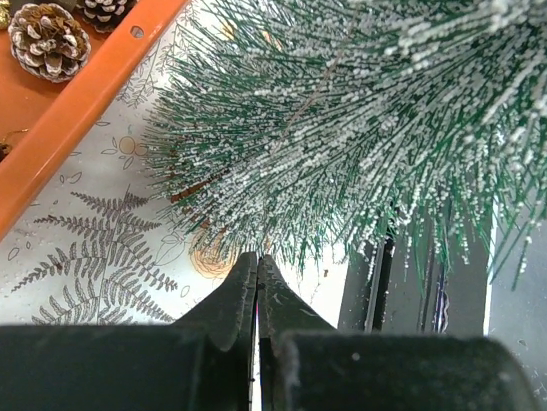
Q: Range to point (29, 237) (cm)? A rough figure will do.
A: Around 24 centimeters
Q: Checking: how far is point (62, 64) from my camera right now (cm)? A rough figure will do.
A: Around 23 centimeters
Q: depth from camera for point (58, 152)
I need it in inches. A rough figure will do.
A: Around 6 inches
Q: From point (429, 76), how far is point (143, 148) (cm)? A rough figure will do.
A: Around 22 centimeters
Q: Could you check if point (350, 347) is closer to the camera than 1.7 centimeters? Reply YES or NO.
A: NO
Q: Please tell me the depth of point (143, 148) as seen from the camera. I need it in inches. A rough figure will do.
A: Around 11 inches
